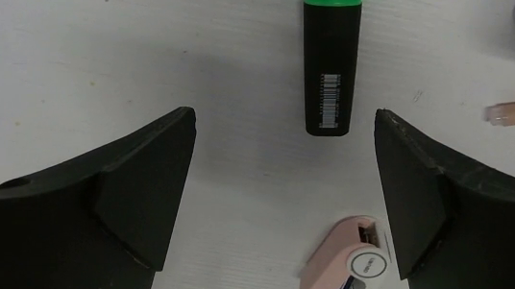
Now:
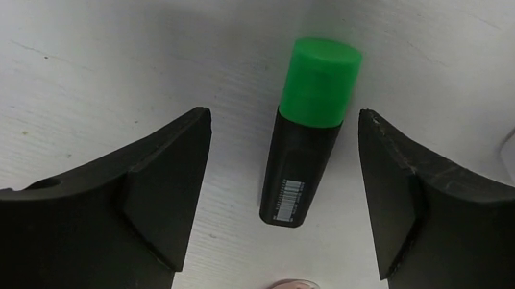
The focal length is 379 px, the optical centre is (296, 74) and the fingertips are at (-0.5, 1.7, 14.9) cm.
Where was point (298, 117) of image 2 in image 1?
[322, 0]
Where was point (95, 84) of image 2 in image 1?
[149, 20]
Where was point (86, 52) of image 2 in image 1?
out of view
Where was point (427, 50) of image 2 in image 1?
out of view
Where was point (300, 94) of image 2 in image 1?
out of view
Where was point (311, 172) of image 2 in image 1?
[345, 57]
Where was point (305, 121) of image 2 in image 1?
[329, 2]
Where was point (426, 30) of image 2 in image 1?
out of view
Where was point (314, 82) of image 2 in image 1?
out of view
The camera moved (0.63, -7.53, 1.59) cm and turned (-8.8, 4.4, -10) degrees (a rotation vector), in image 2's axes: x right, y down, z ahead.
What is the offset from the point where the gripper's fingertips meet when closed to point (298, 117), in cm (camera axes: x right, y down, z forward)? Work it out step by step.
Same point in image 1: (322, 0)
Lens distortion: small
Corrected for the turn = (322, 0) rotated by (8.8, -4.4, 10) degrees = (312, -59)
Disparity in y = -59 − 117 = -176 px
Pixels from centre = -59 − 74 = -133 px
Depth = (focal length × move down − pixels from centre × move ahead) / disparity = (379 × (-7.53) − (-133) × 1.59) / (-176) = (-2853.87 − (-211.47)) / (-176) = -2642.4 / (-176) = 15.0 cm
Right of the camera = (x − centre x) × depth / focal length = (298 − 296) × 15.0 / 379 = 0.1 cm
Down from the camera = (y − centre y) × depth / focal length = (117 − 74) × 15.0 / 379 = 1.7 cm
From the fingertips = (right, down, depth) − fingertips = (0.1, 1.7, 15.0) − (-0.5, 1.7, 14.9) = (0.6, 0.0, 0.1) cm
Is that point where the fingertips would close? yes
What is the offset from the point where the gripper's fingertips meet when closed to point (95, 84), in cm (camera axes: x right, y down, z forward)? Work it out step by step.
Same point in image 1: (149, 20)
Lens distortion: small
Corrected for the turn = (149, 20) rotated by (8.8, -4.4, 10) degrees = (126, -74)
Disparity in y = -74 − 84 = -158 px
Pixels from centre = -74 − 74 = -148 px
Depth = (focal length × move down − pixels from centre × move ahead) / disparity = (379 × (-7.53) − (-148) × 1.59) / (-158) = (-2853.87 − (-235.32)) / (-158) = -2618.55 / (-158) = 16.6 cm
Right of the camera = (x − centre x) × depth / focal length = (95 − 296) × 16.6 / 379 = -8.8 cm
Down from the camera = (y − centre y) × depth / focal length = (84 − 74) × 16.6 / 379 = 0.4 cm
From the fingertips = (right, down, depth) − fingertips = (-8.8, 0.4, 16.6) − (-0.5, 1.7, 14.9) = (-8.3, -1.3, 1.7) cm
Is that point where the fingertips would close? no
